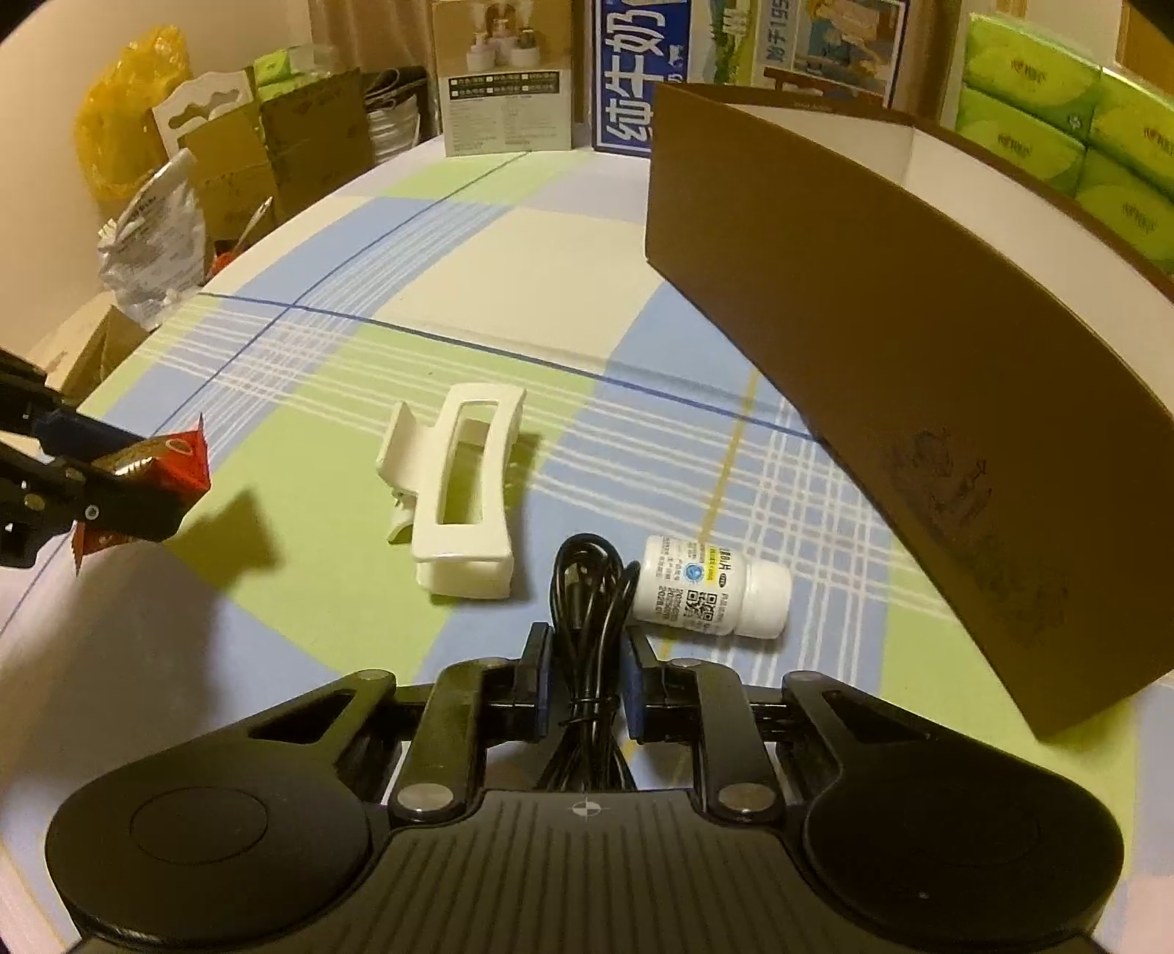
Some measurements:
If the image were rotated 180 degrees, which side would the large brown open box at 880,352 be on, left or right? left
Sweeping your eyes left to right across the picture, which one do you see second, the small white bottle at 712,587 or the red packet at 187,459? the small white bottle
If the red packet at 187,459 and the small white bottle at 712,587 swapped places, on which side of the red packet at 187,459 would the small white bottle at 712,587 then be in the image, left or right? left
